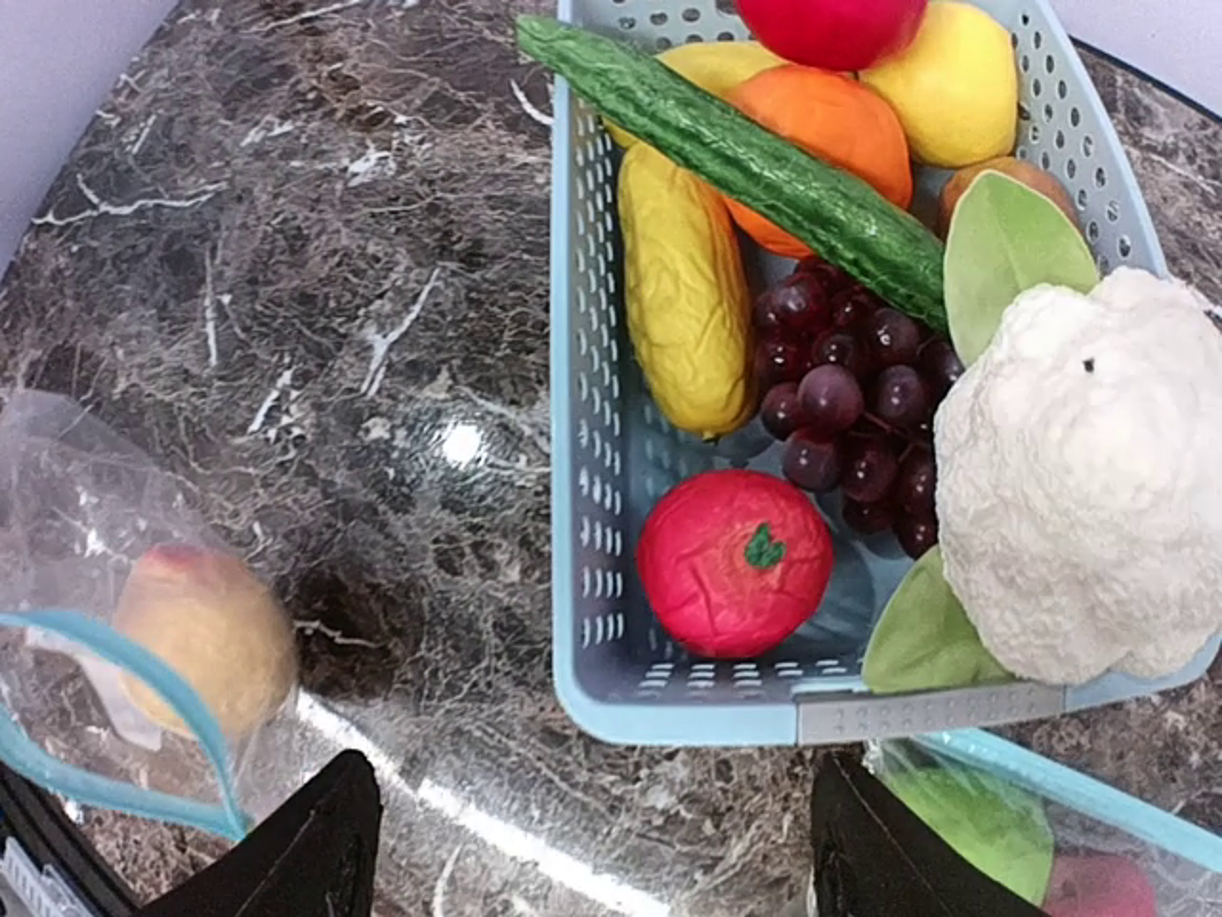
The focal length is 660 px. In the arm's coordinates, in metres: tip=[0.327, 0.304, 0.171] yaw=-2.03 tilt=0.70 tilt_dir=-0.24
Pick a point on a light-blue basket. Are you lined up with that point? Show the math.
Light-blue basket: pixel (783, 711)
Going straight down, the gripper lands at: (646, 719)
Offset right in the picture ≈ 0.036 m
Offset up in the picture ≈ 0.002 m
Picture right, in the arm's axes = (cos(yaw), sin(yaw)) = (cos(-2.03), sin(-2.03)) = (-0.443, -0.896)
Picture up, in the arm's axes = (-sin(yaw), cos(yaw)) = (0.896, -0.443)
Move = offset right × picture right + offset up × picture up = 0.036 × (-0.443, -0.896) + 0.002 × (0.896, -0.443) = (-0.014, -0.033) m
New position = tip + move = (0.327, 0.304) + (-0.014, -0.033) = (0.313, 0.271) m
Length of the move = √((-0.014)² + (-0.033)²) = 0.036 m
Lined up (within 0.02 m)? 0.036 ≥ 0.02, so no
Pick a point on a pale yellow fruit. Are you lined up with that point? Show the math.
Pale yellow fruit: pixel (197, 610)
Going straight down, the gripper lands at: (646, 719)
Offset right in the picture ≈ -0.153 m
Offset up in the picture ≈ 0.023 m
Picture right, in the arm's axes = (cos(yaw), sin(yaw)) = (cos(-2.03), sin(-2.03)) = (-0.443, -0.896)
Picture up, in the arm's axes = (-sin(yaw), cos(yaw)) = (0.896, -0.443)
Move = offset right × picture right + offset up × picture up = -0.153 × (-0.443, -0.896) + 0.023 × (0.896, -0.443) = (0.088, 0.127) m
New position = tip + move = (0.327, 0.304) + (0.088, 0.127) = (0.415, 0.431) m
Length of the move = √(0.088² + 0.127²) = 0.155 m
Lined up (within 0.02 m)? 0.155 ≥ 0.02, so no
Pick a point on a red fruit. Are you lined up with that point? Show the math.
Red fruit: pixel (736, 545)
Going straight down, the gripper lands at: (646, 719)
Offset right in the picture ≈ 0.024 m
Offset up in the picture ≈ 0.048 m
Picture right, in the arm's axes = (cos(yaw), sin(yaw)) = (cos(-2.03), sin(-2.03)) = (-0.443, -0.896)
Picture up, in the arm's axes = (-sin(yaw), cos(yaw)) = (0.896, -0.443)
Move = offset right × picture right + offset up × picture up = 0.024 × (-0.443, -0.896) + 0.048 × (0.896, -0.443) = (0.032, -0.043) m
New position = tip + move = (0.327, 0.304) + (0.032, -0.043) = (0.359, 0.261) m
Length of the move = √(0.032² + (-0.043)²) = 0.054 m
Lined up (within 0.02 m)? 0.054 ≥ 0.02, so no
